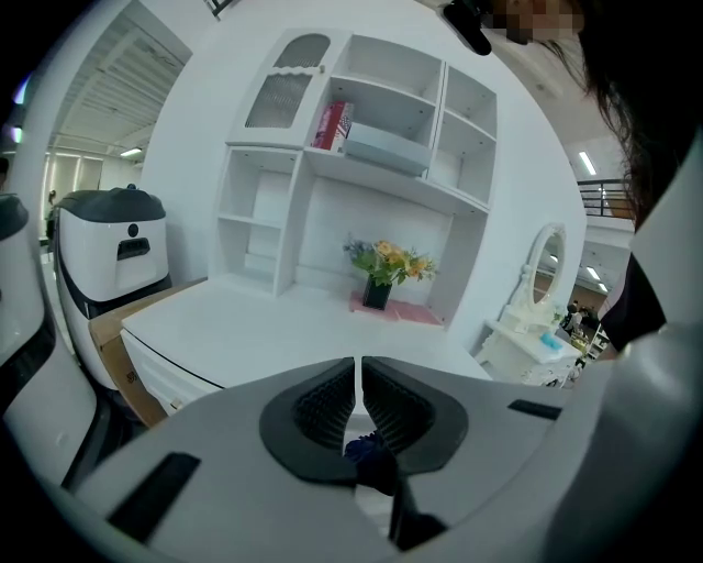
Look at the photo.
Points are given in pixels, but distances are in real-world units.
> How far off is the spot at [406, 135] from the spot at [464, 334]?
47.5 inches
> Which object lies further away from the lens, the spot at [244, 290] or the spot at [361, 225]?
the spot at [361, 225]
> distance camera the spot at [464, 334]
38.0 inches
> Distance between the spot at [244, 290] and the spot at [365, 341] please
17.9 inches
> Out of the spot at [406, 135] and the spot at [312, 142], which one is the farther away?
the spot at [406, 135]
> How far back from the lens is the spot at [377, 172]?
19.7 inches
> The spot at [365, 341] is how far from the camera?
18.0 inches
